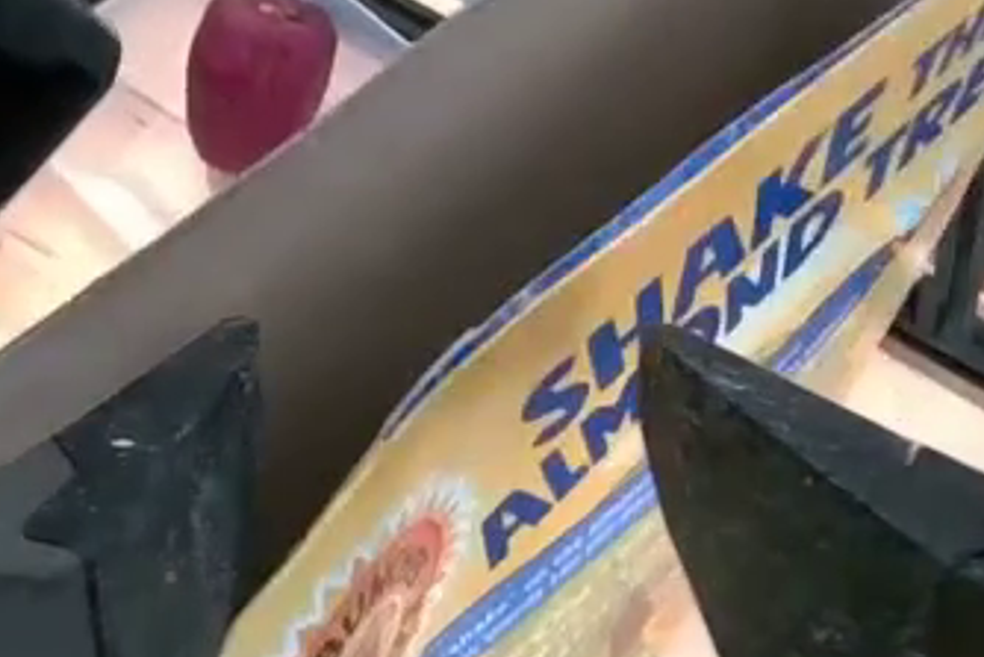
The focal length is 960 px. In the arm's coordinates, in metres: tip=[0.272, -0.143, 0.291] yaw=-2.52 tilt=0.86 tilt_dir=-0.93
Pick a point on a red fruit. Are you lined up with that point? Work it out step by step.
Red fruit: pixel (260, 75)
Spot straight below the gripper: (414, 614)
Gap right in the image ≈ -0.061 m
Gap up in the image ≈ 0.201 m
Image right, in the arm's axes = (cos(yaw), sin(yaw)) = (cos(-2.52), sin(-2.52)) = (-0.813, -0.582)
Image up, in the arm's axes = (-sin(yaw), cos(yaw)) = (0.582, -0.813)
Move = gap right × image right + gap up × image up = -0.061 × (-0.813, -0.582) + 0.201 × (0.582, -0.813) = (0.167, -0.128) m
Goal = tip + move = (0.272, -0.143) + (0.167, -0.128) = (0.439, -0.271) m
Length of the move = √(0.167² + (-0.128)²) = 0.210 m
Lined up (within 0.02 m)? 0.210 ≥ 0.02, so no
